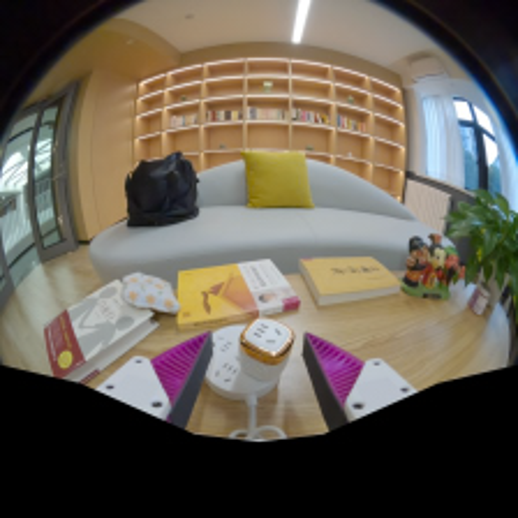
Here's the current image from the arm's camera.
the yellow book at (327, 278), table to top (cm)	3
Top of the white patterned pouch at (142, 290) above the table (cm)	7
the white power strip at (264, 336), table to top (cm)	9
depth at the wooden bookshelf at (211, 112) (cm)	208
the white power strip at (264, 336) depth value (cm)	17
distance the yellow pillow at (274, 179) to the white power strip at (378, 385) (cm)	114
